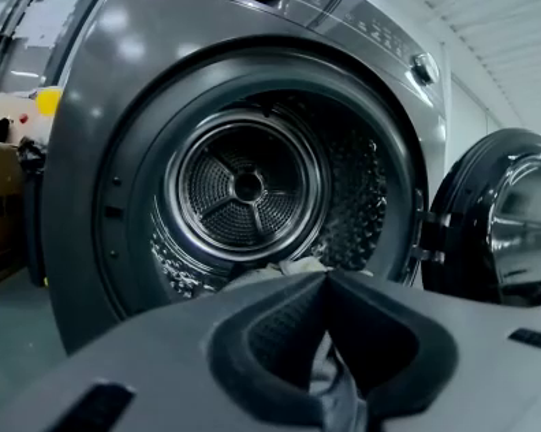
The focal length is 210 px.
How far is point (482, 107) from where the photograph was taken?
5.905 ft

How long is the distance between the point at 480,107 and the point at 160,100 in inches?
152.27

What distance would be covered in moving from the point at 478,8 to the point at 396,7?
3.127 feet

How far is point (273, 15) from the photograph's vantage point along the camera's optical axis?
0.541 feet

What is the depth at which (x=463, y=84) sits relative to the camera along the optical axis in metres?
1.560

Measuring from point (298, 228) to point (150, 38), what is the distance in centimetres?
67.7

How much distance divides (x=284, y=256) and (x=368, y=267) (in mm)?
384

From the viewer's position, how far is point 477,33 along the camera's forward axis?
947 millimetres

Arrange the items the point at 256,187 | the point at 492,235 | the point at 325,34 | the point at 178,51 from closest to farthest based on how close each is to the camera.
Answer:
1. the point at 178,51
2. the point at 325,34
3. the point at 492,235
4. the point at 256,187

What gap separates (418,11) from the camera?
1024 millimetres

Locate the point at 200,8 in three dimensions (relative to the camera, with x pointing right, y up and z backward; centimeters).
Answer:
(-8.8, 20.2, -14.9)

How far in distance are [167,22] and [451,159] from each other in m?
2.576

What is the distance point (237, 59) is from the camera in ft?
0.596

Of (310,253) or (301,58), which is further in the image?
(310,253)

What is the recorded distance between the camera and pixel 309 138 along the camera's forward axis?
2.243ft

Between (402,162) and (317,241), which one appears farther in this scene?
(317,241)

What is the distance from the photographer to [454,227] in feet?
0.846

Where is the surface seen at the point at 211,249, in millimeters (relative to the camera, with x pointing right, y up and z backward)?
(-192, -109, -691)

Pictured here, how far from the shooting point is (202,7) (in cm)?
14.9

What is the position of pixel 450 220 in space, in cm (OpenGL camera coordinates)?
(29.0, -2.2, -26.2)

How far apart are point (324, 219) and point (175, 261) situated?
1.647 ft

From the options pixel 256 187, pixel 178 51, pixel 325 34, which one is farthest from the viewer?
pixel 256 187

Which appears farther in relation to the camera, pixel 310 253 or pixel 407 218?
pixel 310 253
